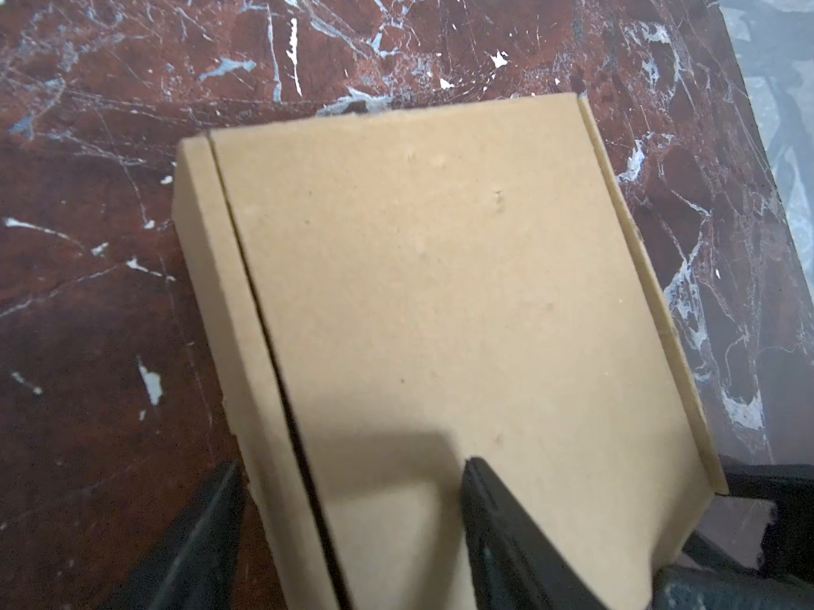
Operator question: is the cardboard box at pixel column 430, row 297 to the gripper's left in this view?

No

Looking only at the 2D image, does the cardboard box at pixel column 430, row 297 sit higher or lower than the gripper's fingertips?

Higher

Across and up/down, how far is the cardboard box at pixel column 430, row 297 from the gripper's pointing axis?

Right by 2.1 cm and up by 3.2 cm

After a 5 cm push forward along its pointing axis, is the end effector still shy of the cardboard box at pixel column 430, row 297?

No

